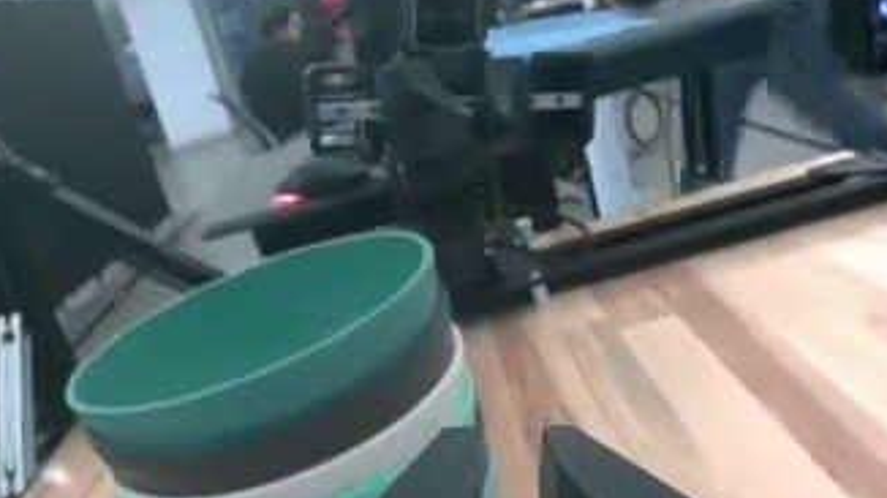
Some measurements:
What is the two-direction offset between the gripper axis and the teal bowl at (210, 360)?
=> Shift 107 mm left and 108 mm down.
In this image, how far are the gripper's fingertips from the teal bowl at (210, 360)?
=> 310 mm from the fingertips.
